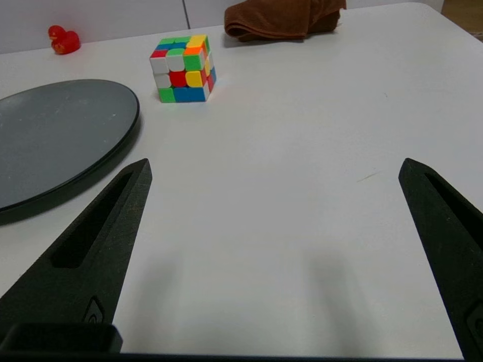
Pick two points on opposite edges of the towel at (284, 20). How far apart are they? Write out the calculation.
Physical size ~ 16.9 cm
Edges: (224, 20), (337, 20)
Apparent size = 337 - 224 = 113 px
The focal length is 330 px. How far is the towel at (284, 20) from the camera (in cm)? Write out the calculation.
Depth = focal length * physical size / apparent size = 330 * 16.9 / 113 = 49.4 cm
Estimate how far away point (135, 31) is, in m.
0.59
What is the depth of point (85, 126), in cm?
35.7
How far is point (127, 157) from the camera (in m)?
0.31
